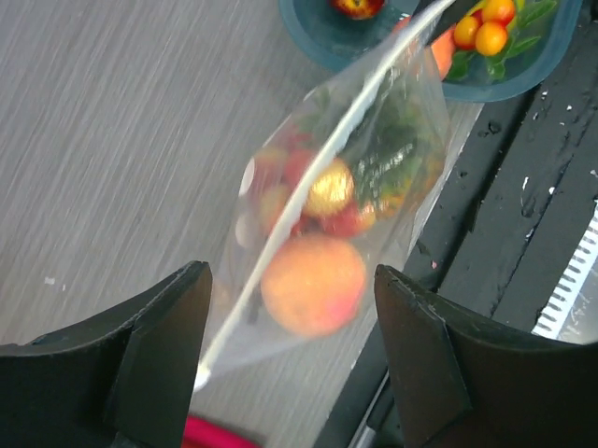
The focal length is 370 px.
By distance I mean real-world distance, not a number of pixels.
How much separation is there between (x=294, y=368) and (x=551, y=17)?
0.40m

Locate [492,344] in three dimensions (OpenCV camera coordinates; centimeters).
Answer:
(3.4, 2.1, 6.4)

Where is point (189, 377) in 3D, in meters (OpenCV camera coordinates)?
(-0.036, 0.049, 0.119)

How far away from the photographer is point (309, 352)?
384mm

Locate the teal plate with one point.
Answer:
(322, 48)

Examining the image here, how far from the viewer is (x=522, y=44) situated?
31.4 centimetres

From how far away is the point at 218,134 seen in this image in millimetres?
390

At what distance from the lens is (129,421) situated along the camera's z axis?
0.08 m

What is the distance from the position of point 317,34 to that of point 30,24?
316mm

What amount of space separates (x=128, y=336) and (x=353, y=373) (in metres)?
0.34

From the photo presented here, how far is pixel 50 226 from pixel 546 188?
1.734ft

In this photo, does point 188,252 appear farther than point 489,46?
Yes

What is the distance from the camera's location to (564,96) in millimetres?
375

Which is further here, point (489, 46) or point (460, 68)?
point (460, 68)

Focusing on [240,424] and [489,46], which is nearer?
[489,46]

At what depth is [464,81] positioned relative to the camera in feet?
1.11

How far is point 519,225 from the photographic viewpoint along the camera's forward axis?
375 mm

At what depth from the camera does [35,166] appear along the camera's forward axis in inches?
15.69
